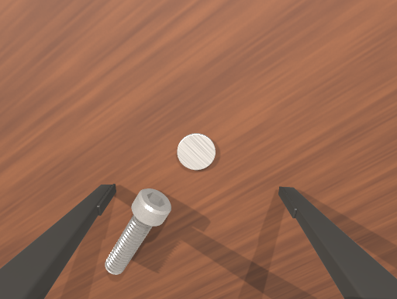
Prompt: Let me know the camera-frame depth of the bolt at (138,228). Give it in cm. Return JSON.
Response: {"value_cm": 11.7}

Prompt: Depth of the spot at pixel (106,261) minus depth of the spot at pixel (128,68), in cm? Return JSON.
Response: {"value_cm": 2.5}

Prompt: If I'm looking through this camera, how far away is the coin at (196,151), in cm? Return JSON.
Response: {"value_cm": 11.6}

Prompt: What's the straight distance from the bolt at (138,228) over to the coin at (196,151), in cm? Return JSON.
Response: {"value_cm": 4.9}

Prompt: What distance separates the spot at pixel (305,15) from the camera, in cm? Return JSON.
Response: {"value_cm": 9.7}

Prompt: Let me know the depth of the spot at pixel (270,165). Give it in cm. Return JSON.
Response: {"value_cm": 12.1}

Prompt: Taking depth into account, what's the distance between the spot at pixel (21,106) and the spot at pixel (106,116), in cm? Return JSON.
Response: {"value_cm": 4.0}

